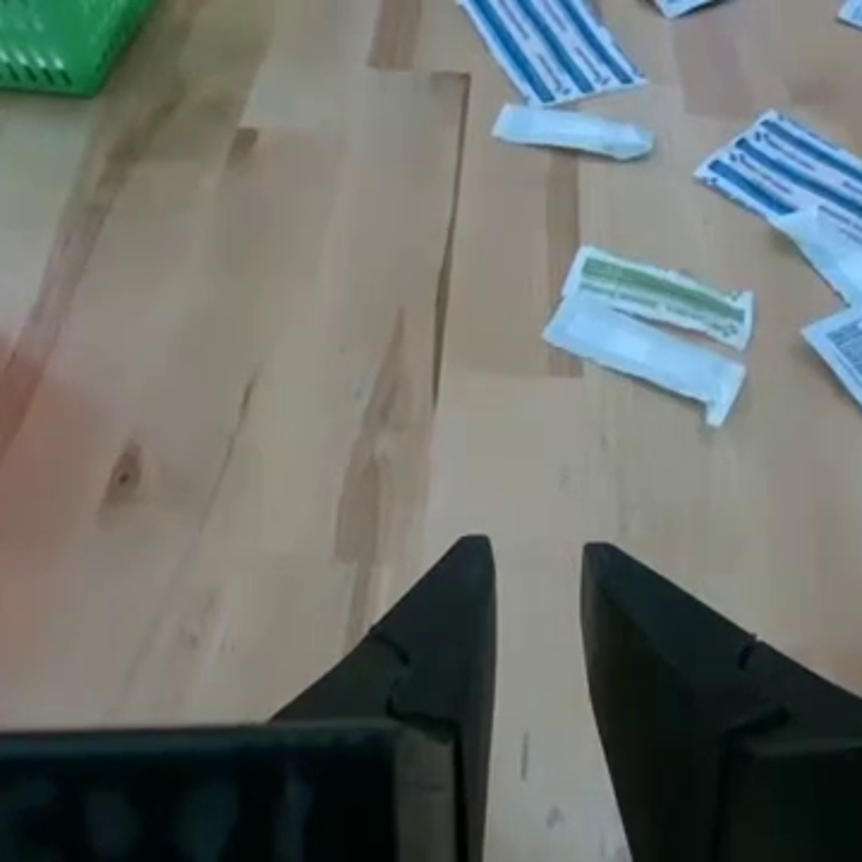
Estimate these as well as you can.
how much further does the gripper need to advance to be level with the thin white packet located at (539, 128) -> 225 millimeters
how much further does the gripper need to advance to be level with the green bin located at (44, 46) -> 216 millimeters
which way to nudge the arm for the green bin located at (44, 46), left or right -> left
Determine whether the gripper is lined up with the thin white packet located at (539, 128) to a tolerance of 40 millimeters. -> no
